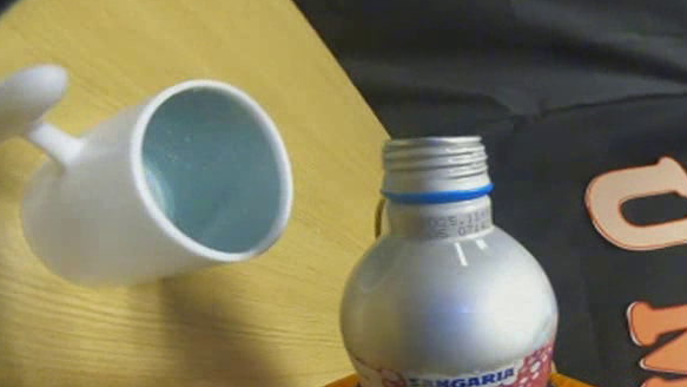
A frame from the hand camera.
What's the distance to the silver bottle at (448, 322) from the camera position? 0.084 m
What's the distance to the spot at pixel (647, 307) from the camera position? 0.586 m
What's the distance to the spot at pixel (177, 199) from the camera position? 0.193 m
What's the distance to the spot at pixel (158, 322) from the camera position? 0.188 m
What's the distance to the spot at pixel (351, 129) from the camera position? 0.533 m
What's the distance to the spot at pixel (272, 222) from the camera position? 0.167 m
